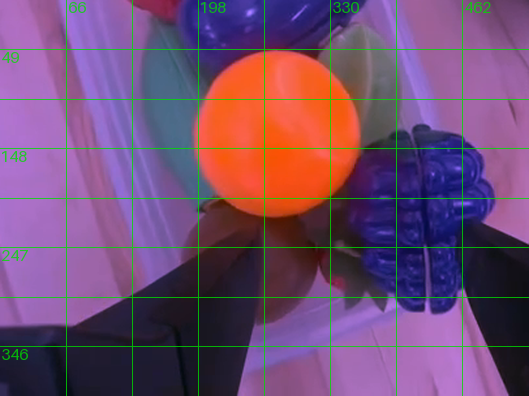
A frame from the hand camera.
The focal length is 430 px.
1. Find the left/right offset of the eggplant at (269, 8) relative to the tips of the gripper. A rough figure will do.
3 cm to the left
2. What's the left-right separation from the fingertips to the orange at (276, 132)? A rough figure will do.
2 cm to the left
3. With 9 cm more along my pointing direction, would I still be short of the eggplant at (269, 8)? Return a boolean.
False
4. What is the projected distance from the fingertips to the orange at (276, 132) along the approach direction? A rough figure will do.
2 cm
